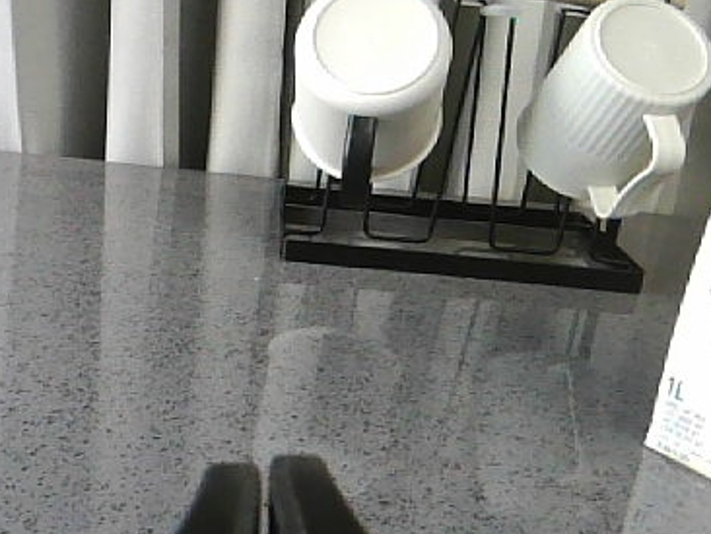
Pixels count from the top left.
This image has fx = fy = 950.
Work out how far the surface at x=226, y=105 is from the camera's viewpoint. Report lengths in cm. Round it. 77 centimetres
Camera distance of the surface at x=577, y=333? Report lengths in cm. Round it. 53 centimetres
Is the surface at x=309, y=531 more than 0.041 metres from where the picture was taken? yes
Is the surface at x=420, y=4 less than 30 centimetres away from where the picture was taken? no
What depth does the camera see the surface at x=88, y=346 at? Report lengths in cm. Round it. 44 centimetres
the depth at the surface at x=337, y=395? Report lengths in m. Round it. 0.42 metres
